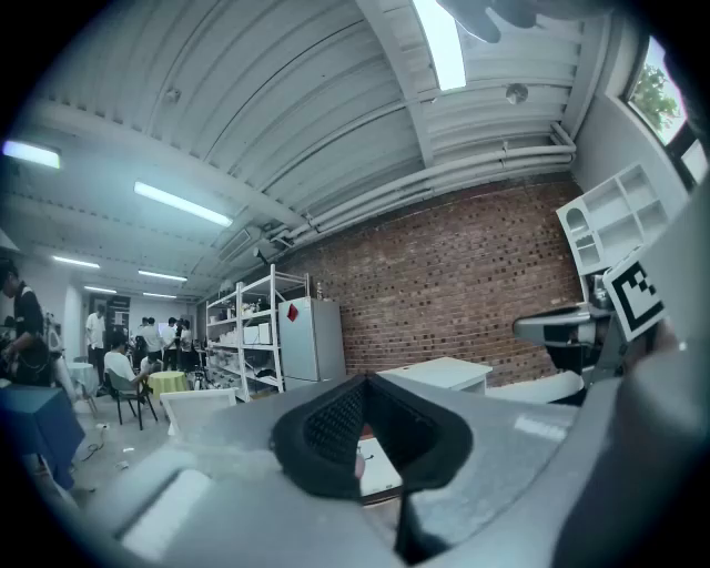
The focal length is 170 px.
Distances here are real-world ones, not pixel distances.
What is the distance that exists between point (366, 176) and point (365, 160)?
0.772 ft

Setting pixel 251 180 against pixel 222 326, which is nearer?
pixel 251 180

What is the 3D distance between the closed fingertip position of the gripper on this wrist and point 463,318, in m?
1.665

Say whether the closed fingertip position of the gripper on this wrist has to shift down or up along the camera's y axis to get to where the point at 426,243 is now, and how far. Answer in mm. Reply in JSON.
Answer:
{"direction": "up", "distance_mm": 518}

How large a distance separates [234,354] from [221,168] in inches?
97.84

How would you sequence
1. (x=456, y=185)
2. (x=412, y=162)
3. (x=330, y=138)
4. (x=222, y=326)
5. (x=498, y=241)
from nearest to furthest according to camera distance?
(x=330, y=138), (x=498, y=241), (x=456, y=185), (x=412, y=162), (x=222, y=326)

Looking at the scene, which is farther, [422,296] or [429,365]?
[422,296]

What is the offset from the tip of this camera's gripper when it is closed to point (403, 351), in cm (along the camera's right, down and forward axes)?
(47.1, 61.7, 154.6)

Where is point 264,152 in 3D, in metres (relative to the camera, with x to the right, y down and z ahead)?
(-0.892, -1.299, 1.226)

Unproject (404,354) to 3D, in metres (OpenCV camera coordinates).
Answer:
(0.490, 0.704, 1.645)

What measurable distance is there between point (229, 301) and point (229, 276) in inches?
65.18

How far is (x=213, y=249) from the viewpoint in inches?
102.29

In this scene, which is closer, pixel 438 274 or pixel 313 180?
pixel 438 274

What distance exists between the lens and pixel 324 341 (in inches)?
64.41

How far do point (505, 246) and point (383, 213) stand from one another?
1.393 m

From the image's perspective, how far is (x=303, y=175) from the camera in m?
1.622

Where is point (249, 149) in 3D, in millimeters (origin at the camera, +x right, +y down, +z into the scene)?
(-1019, -1302, 1139)

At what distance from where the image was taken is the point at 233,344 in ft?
7.182

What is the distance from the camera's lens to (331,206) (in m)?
2.126

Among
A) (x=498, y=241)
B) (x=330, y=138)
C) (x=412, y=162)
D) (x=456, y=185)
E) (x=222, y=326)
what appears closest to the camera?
(x=330, y=138)

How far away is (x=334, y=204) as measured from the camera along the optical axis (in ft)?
6.917

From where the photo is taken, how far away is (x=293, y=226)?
222.0cm

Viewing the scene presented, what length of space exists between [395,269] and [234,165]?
6.708ft

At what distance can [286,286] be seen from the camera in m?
2.331

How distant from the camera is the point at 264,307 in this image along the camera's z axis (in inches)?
75.70

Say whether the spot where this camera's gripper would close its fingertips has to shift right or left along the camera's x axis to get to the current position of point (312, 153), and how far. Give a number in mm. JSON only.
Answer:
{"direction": "left", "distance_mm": 456}

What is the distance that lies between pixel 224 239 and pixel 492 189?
12.919ft
